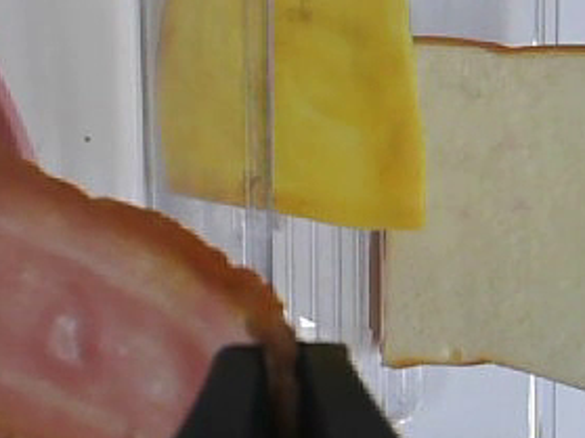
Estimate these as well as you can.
(1) What depth does the camera see the surface at [579, 413] at?
A. 48.1 cm B. 27.5 cm C. 84.1 cm
Solution: A. 48.1 cm
(2) What depth does the camera see the surface at [357, 258] at?
A. 34.2 cm B. 68.4 cm
Solution: A. 34.2 cm
(3) What depth does the camera see the surface at [502, 93] at?
A. 19.4 cm B. 83.7 cm C. 31.6 cm D. 51.4 cm
Solution: C. 31.6 cm
